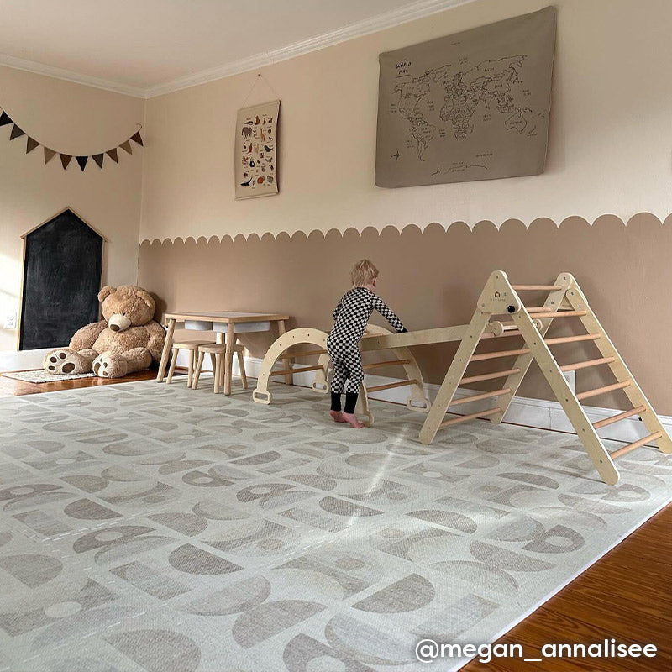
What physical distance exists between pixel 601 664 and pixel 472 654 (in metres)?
0.26

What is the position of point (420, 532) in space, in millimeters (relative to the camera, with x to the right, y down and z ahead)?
(252, 588, 1945)

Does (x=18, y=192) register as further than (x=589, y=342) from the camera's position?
Yes

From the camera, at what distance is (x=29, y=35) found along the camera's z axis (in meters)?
4.45

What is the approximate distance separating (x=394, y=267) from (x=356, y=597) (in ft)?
9.02

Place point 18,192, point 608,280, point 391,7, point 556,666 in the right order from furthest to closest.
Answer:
point 18,192
point 391,7
point 608,280
point 556,666

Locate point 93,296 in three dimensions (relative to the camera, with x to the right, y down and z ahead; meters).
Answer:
(-2.04, -0.34, 5.49)

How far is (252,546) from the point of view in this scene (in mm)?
1807

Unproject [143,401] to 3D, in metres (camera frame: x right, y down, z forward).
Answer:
(-1.14, 0.39, 3.84)

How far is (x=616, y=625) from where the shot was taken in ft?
4.81

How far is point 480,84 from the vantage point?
11.8ft

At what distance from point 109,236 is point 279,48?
218cm

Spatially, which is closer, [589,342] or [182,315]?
[589,342]

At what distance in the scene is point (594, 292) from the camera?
3.28 metres

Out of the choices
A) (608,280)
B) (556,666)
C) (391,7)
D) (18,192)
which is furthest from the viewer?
(18,192)

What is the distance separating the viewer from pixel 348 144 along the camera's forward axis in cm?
428

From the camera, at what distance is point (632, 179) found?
3.14 metres

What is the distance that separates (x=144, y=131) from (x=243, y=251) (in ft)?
5.62

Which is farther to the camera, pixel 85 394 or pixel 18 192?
pixel 18 192

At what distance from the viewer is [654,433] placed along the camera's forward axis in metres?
2.99

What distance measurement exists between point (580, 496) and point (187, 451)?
1570 mm

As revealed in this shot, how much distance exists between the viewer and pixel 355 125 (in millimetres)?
4223

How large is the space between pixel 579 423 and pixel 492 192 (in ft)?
5.02
